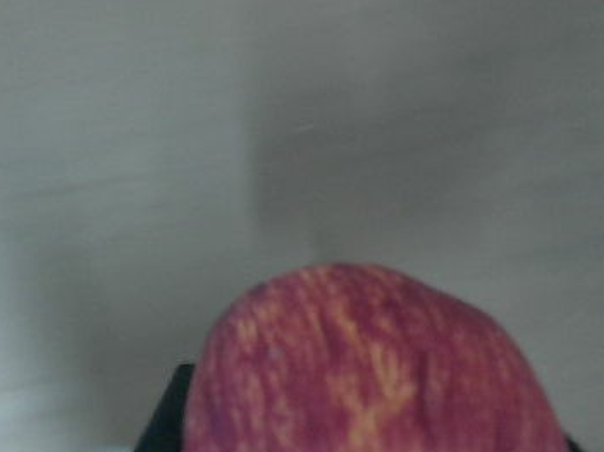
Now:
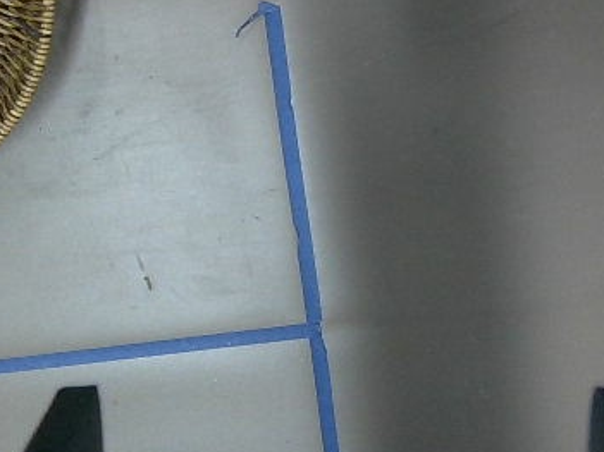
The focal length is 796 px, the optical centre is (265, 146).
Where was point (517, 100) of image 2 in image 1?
out of view
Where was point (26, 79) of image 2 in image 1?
out of view
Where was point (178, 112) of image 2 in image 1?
out of view
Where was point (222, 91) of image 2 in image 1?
out of view
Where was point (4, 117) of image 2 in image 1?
out of view
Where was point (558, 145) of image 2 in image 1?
out of view
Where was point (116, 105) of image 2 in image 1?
out of view
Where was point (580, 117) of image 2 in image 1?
out of view
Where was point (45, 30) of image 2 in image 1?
out of view
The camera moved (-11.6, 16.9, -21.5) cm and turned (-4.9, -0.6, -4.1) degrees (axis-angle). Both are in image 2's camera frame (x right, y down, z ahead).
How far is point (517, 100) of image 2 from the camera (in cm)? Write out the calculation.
In image 1: out of view, so can't triangulate
Estimated depth ≈ 46.8 cm
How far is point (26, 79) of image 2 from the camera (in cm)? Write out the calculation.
In image 1: out of view, so can't triangulate
Estimated depth ≈ 44.1 cm
